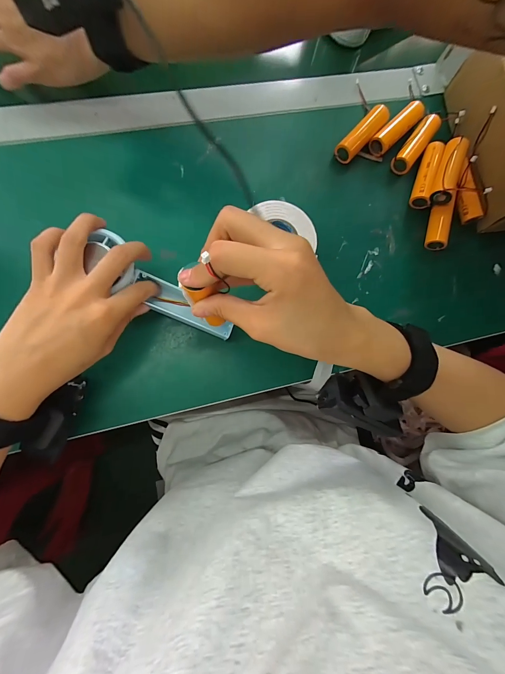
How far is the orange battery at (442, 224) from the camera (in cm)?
32.2
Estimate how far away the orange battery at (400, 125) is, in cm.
33.3
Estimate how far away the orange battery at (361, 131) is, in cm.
32.6
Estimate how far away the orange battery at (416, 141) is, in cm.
33.4
